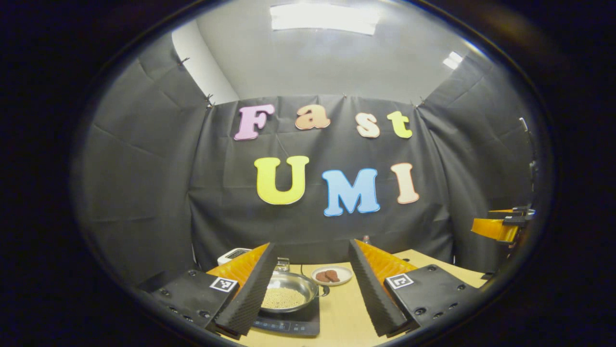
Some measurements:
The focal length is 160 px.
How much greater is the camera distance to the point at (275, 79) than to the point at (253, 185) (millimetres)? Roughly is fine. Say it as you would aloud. Nine hundred fifty-two millimetres.
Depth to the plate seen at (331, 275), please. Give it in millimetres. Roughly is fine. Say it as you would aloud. Six hundred eleven millimetres.
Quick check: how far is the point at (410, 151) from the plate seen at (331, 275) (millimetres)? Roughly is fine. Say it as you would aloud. One thousand eighty-five millimetres.
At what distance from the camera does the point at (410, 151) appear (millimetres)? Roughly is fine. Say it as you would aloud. Nine hundred sixty-nine millimetres.
